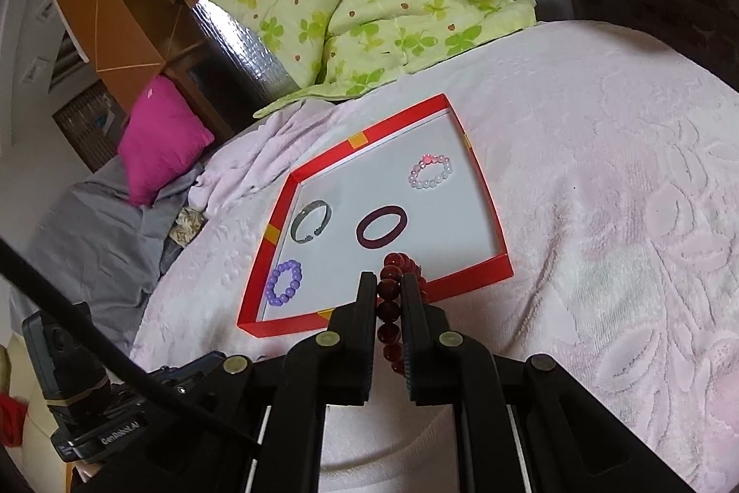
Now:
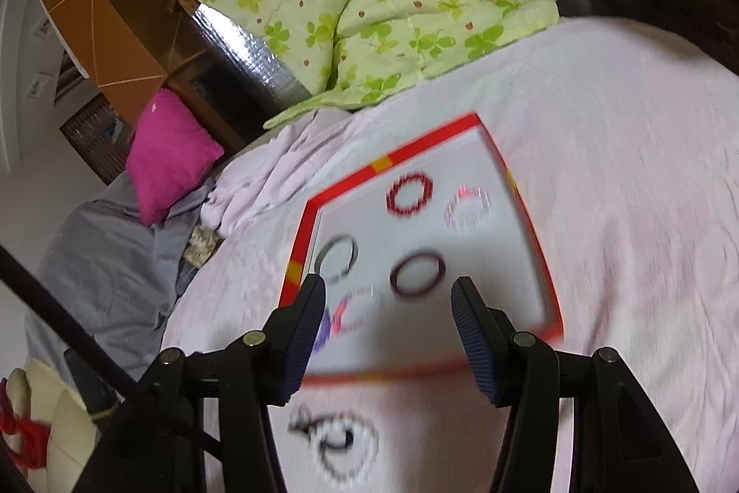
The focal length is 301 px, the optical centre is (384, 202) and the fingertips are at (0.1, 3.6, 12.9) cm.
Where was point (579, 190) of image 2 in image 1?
[532, 155]
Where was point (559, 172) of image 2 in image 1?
[515, 141]
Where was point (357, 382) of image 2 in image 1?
[319, 323]
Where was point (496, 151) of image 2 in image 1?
[459, 125]
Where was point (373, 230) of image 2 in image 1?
[345, 195]
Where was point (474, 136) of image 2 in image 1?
[441, 115]
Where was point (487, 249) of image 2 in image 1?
[444, 204]
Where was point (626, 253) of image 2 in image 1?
[576, 204]
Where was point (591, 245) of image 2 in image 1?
[542, 198]
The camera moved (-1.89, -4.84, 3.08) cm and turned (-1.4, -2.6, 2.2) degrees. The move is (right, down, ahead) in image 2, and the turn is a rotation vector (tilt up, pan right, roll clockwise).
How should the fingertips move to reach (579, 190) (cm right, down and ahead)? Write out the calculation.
Same point in image 1: (532, 155)
Lens distortion: too large to triangulate
Depth ≈ 22.9 cm
Right of the camera ≈ 17.5 cm
Down from the camera ≈ -1.0 cm
Offset = (right, down, depth) - fingertips = (17.5, -1.0, 22.9) - (0.1, 3.6, 12.9) = (17.4, -4.6, 10.0) cm
Between the fingers? no
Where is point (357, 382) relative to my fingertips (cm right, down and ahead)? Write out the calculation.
Same point in image 1: (319, 323)
Lens distortion: too large to triangulate
Depth ≈ 22.5 cm
Right of the camera ≈ -2.3 cm
Down from the camera ≈ 15.5 cm
Offset = (right, down, depth) - fingertips = (-2.3, 15.5, 22.5) - (0.1, 3.6, 12.9) = (-2.4, 11.9, 9.6) cm
Between the fingers? no
